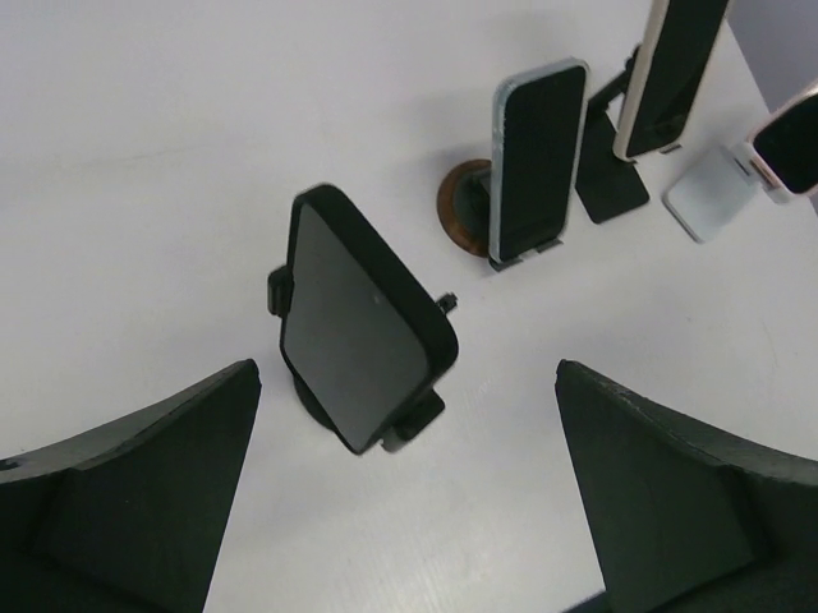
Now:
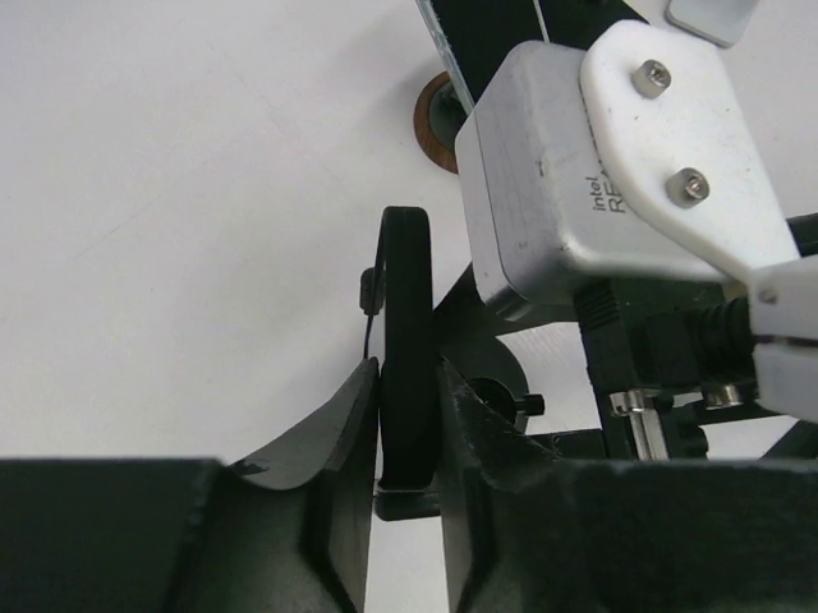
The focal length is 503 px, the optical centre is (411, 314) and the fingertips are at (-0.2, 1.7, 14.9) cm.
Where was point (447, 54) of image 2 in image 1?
[499, 150]
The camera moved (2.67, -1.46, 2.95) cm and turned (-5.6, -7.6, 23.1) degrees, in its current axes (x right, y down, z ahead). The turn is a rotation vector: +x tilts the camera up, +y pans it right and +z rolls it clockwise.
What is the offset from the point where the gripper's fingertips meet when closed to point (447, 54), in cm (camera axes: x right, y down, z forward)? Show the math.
Same point in image 1: (499, 150)
Lens distortion: small
Corrected for the turn = (499, 150) rotated by (5.6, 7.6, -23.1) degrees = (486, 53)
Shift in x = 486 - 447 = 39 px
Pixels from centre = 486 - 411 = 75 px
Depth = (focal length * move right - pixels from centre * move ahead) / shift = (503 * 2.67 - 75 * 2.95) / 39 = (1343.01 - 221.25) / 39 = 1121.76 / 39 = 28.8 cm
Right of the camera ~ 2.1 cm
Down from the camera ~ -15.1 cm
From the fingertips = (right, down, depth) - fingertips = (2.1, -15.1, 28.8) - (-0.2, 1.7, 14.9) = (2.3, -16.8, 13.9) cm
Between the fingers? no
